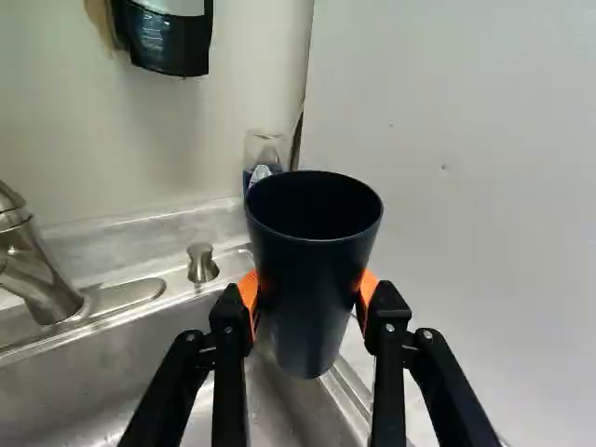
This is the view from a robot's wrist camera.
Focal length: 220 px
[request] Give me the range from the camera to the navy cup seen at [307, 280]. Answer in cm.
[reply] 11.9 cm
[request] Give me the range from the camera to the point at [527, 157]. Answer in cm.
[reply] 18.7 cm
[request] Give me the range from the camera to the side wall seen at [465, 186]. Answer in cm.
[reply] 22.9 cm
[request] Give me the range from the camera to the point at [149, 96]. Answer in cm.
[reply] 32.9 cm
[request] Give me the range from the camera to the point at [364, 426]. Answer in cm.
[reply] 25.2 cm
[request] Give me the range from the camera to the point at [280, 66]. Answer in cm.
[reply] 40.8 cm
